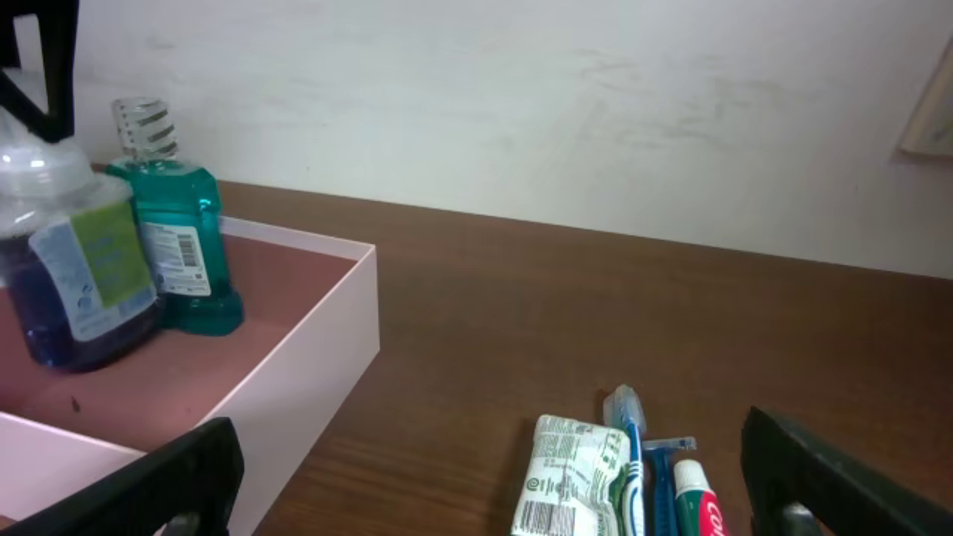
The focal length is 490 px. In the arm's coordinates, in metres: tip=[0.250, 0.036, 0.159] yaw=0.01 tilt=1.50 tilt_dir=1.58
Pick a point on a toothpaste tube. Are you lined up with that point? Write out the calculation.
Toothpaste tube: pixel (696, 501)
Going straight down, the gripper lands: below the image
Error right in the image ≈ 0.131 m
Error up in the image ≈ 0.099 m
Image right, in the arm's axes = (cos(yaw), sin(yaw)) = (cos(0.01), sin(0.01)) = (1.000, 0.010)
Image up, in the arm's axes = (-sin(yaw), cos(yaw)) = (-0.010, 1.000)
Move = error right × image right + error up × image up = 0.131 × (1.000, 0.010) + 0.099 × (-0.010, 1.000) = (0.130, 0.100) m
Target = tip + move = (0.250, 0.036) + (0.130, 0.100) = (0.380, 0.136) m
Distance to move = √(0.130² + 0.100²) = 0.164 m
Lined up (within 0.02 m)? 0.164 ≥ 0.02, so no
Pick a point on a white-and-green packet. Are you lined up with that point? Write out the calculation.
White-and-green packet: pixel (568, 506)
Going straight down, the gripper lands: below the image
Error right in the image ≈ 0.057 m
Error up in the image ≈ 0.082 m
Image right, in the arm's axes = (cos(yaw), sin(yaw)) = (cos(0.01), sin(0.01)) = (1.000, 0.010)
Image up, in the arm's axes = (-sin(yaw), cos(yaw)) = (-0.010, 1.000)
Move = error right × image right + error up × image up = 0.057 × (1.000, 0.010) + 0.082 × (-0.010, 1.000) = (0.056, 0.083) m
Target = tip + move = (0.250, 0.036) + (0.056, 0.083) = (0.306, 0.119) m
Distance to move = √(0.056² + 0.083²) = 0.100 m
Lined up (within 0.02 m)? 0.100 ≥ 0.02, so no
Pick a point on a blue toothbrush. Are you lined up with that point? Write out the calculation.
Blue toothbrush: pixel (623, 416)
Going straight down, the gripper lands: below the image
Error right in the image ≈ 0.109 m
Error up in the image ≈ 0.162 m
Image right, in the arm's axes = (cos(yaw), sin(yaw)) = (cos(0.01), sin(0.01)) = (1.000, 0.010)
Image up, in the arm's axes = (-sin(yaw), cos(yaw)) = (-0.010, 1.000)
Move = error right × image right + error up × image up = 0.109 × (1.000, 0.010) + 0.162 × (-0.010, 1.000) = (0.107, 0.163) m
Target = tip + move = (0.250, 0.036) + (0.107, 0.163) = (0.357, 0.199) m
Distance to move = √(0.107² + 0.163²) = 0.195 m
Lined up (within 0.02 m)? 0.195 ≥ 0.02, so no
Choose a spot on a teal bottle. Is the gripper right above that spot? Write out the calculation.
Teal bottle: pixel (173, 185)
Going straight down, the gripper lands: below the image
Error right in the image ≈ -0.194 m
Error up in the image ≈ 0.231 m
Image right, in the arm's axes = (cos(yaw), sin(yaw)) = (cos(0.01), sin(0.01)) = (1.000, 0.010)
Image up, in the arm's axes = (-sin(yaw), cos(yaw)) = (-0.010, 1.000)
Move = error right × image right + error up × image up = -0.194 × (1.000, 0.010) + 0.231 × (-0.010, 1.000) = (-0.196, 0.229) m
Target = tip + move = (0.250, 0.036) + (-0.196, 0.229) = (0.054, 0.265) m
Distance to move = √((-0.196)² + 0.229²) = 0.301 m
Lined up (within 0.02 m)? 0.301 ≥ 0.02, so no
